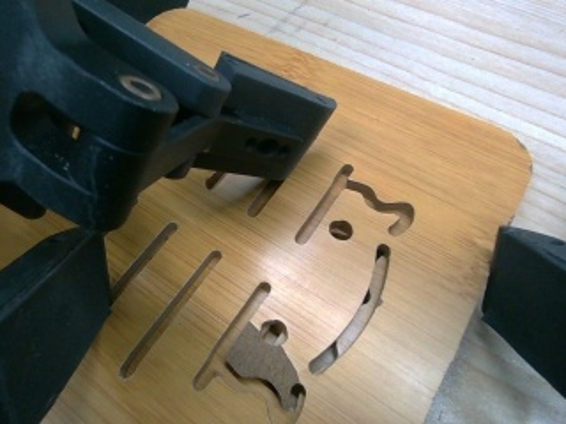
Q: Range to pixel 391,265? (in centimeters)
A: 9.8 centimeters from the camera.
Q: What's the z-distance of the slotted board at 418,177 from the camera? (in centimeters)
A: Estimated at 10.1 centimeters.
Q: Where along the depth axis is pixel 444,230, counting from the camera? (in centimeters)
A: The camera is 10.0 centimeters from pixel 444,230.
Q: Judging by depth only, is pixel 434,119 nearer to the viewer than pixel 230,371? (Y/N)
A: N
